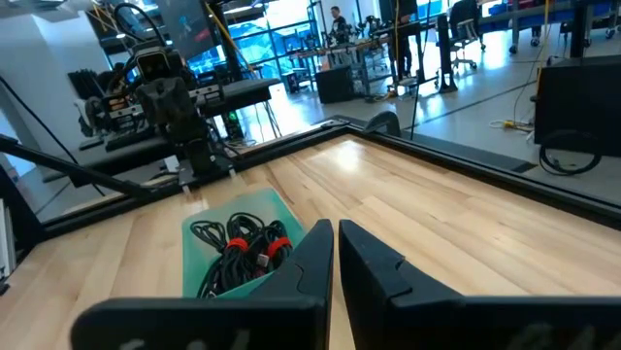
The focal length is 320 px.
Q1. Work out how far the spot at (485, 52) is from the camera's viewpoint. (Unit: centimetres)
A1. 537.7 cm

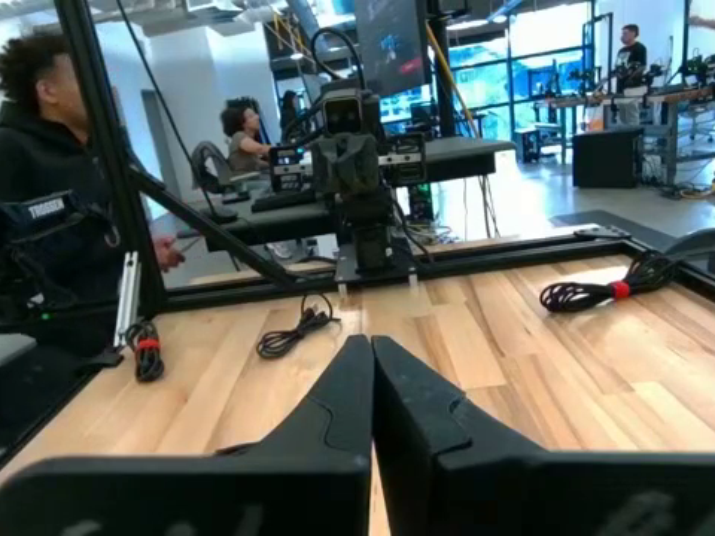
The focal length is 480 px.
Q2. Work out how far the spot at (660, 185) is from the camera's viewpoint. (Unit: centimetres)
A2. 427.6 cm

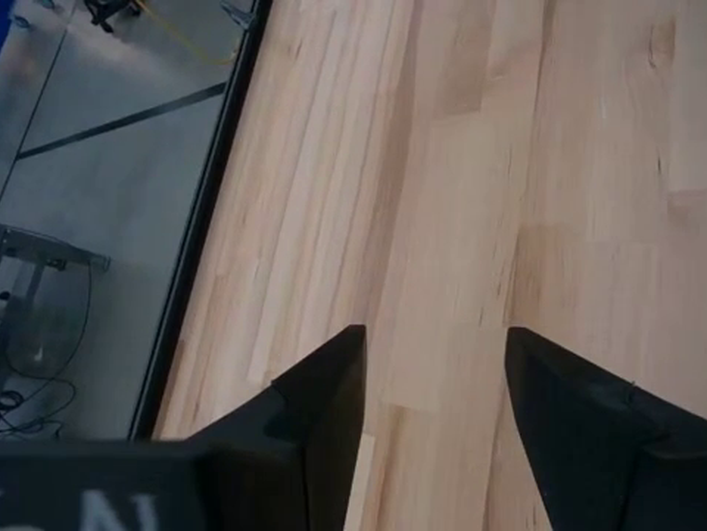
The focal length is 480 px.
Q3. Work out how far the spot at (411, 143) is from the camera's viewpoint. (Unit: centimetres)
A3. 43.9 cm

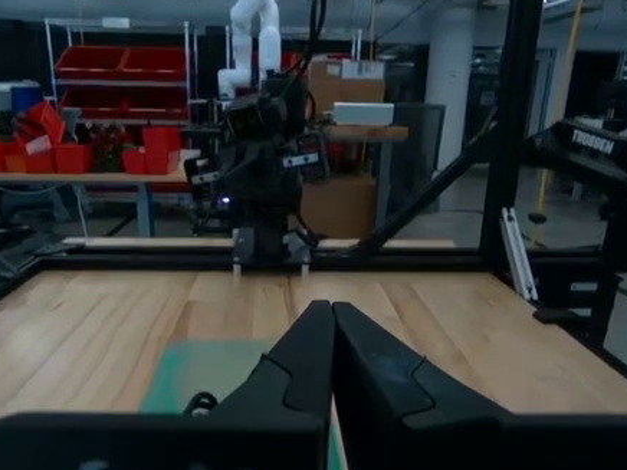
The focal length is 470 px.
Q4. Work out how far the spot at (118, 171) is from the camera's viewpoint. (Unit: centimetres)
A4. 219.5 cm

